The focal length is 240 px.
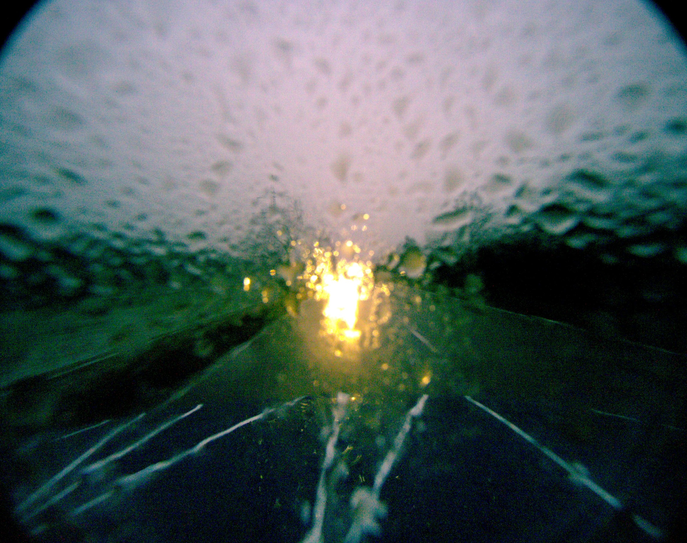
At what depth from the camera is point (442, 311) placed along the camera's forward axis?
948cm

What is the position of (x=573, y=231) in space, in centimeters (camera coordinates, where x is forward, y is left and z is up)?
(1162, -1103, 204)

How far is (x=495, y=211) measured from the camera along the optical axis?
29.0 m

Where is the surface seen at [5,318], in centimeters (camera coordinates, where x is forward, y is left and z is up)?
(2943, 4138, -539)

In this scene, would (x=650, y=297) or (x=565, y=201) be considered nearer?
(x=650, y=297)

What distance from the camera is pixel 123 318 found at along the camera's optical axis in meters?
27.0

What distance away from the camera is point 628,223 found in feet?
33.3

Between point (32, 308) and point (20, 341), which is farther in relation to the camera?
point (32, 308)

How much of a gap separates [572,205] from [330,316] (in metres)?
13.0

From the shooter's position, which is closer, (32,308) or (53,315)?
(53,315)

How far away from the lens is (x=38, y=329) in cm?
2188

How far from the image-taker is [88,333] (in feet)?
64.5

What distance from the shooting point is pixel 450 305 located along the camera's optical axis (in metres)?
10.9

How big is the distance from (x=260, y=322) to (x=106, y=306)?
49.2 m

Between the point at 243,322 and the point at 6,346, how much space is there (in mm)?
21428

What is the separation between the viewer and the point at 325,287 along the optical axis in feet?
84.7

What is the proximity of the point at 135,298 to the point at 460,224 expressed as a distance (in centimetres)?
6727

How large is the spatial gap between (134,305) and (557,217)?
182ft

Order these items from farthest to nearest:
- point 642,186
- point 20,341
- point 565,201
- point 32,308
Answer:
point 32,308 > point 20,341 > point 565,201 > point 642,186

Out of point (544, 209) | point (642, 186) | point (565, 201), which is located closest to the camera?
point (642, 186)

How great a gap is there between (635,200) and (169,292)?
8524 centimetres

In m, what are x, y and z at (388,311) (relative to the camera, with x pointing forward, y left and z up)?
(9.73, -1.78, -1.51)

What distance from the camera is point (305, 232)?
2597 cm
